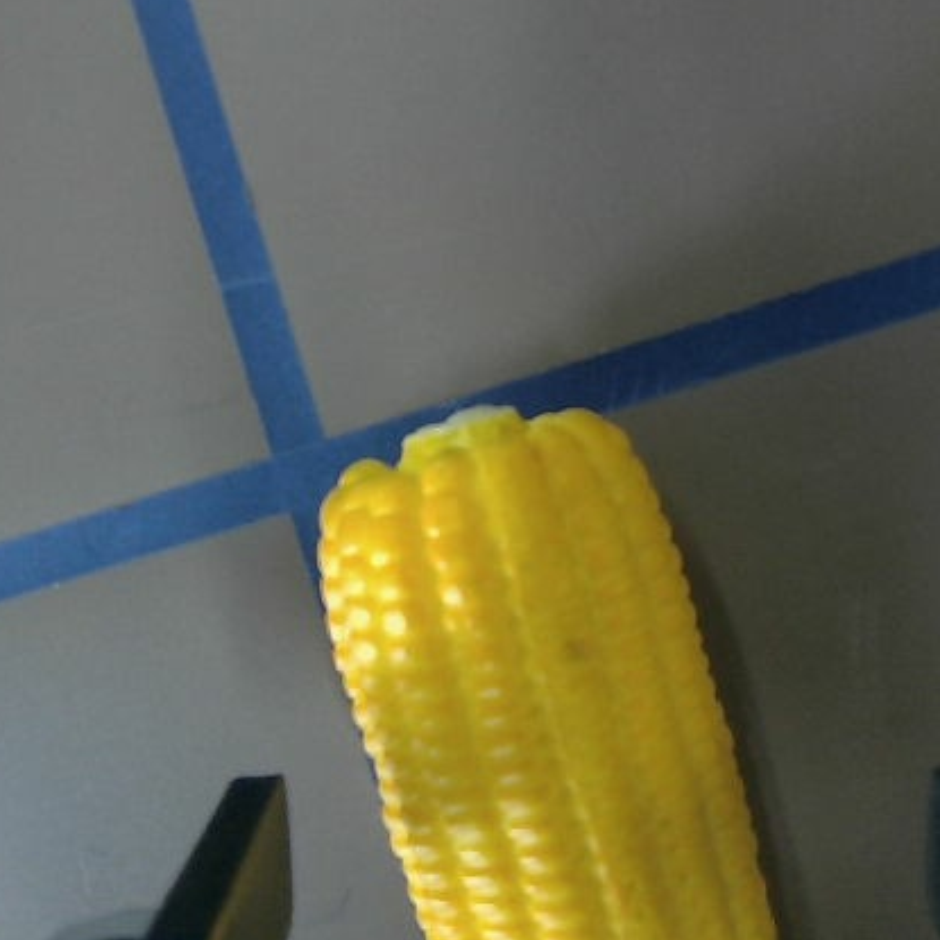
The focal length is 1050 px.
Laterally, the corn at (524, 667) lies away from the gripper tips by 1.2 centimetres left.
